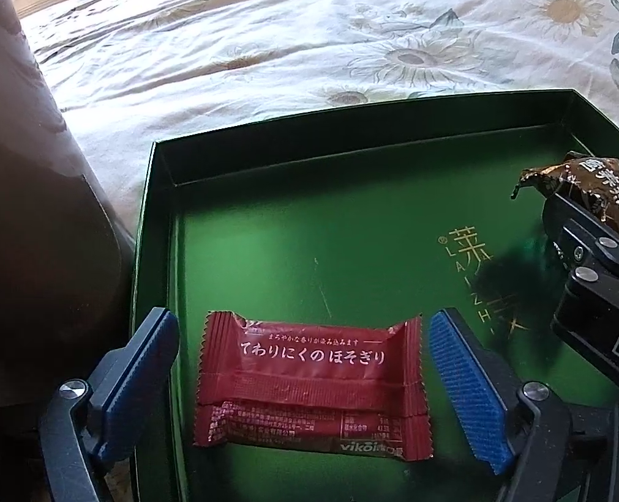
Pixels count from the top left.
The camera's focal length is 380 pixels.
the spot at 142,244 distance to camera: 145mm.
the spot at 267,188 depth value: 206mm.
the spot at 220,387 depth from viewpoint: 128mm.
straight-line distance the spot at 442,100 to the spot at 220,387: 198mm.
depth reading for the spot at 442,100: 207mm.
